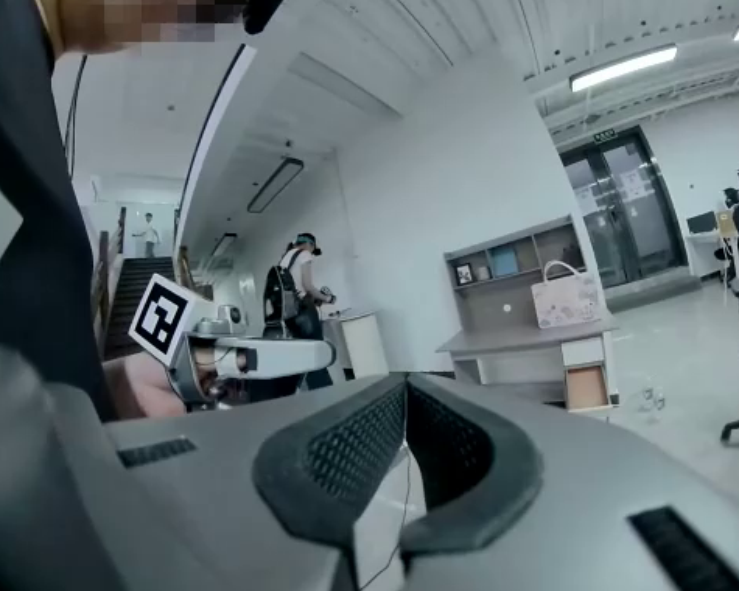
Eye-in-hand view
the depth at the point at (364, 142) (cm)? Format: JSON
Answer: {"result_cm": 206.3}
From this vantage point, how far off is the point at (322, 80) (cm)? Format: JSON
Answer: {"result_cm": 139.8}
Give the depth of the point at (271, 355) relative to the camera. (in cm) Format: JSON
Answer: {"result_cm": 19.4}
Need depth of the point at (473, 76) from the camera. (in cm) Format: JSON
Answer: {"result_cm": 122.2}
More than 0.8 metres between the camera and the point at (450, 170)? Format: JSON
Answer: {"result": true}
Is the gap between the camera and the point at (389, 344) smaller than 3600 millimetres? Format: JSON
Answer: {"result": true}
